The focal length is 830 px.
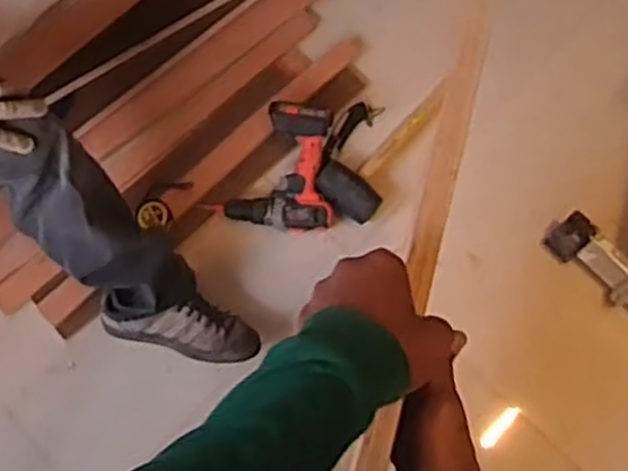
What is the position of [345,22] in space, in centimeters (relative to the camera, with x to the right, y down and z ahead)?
(5.9, -41.1, 157.6)

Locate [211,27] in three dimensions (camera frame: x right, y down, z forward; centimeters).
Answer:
(-19.8, -40.3, 158.0)

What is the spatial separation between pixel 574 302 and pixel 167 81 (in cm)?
83.6

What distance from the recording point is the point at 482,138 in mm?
1469

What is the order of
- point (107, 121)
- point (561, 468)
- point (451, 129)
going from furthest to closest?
point (107, 121), point (561, 468), point (451, 129)

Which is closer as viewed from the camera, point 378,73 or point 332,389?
point 332,389

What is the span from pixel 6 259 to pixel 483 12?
0.981m

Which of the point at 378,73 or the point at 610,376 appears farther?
the point at 378,73

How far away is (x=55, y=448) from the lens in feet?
4.518

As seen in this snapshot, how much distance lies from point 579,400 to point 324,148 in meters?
0.593

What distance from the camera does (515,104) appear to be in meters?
1.505

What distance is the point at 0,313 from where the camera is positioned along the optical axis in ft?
4.602

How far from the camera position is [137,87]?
1.560m

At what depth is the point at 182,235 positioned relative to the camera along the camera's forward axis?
1440 millimetres

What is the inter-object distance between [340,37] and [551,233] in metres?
0.534

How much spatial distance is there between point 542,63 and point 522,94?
0.252ft

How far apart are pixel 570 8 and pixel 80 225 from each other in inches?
39.20

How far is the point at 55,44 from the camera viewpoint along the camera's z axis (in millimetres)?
1447

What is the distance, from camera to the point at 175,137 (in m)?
1.575

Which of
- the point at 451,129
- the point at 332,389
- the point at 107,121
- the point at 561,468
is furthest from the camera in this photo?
the point at 107,121

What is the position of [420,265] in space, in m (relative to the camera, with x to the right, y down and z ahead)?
(0.073, 0.020, 0.580)

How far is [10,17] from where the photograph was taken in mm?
1184

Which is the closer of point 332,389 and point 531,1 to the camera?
point 332,389
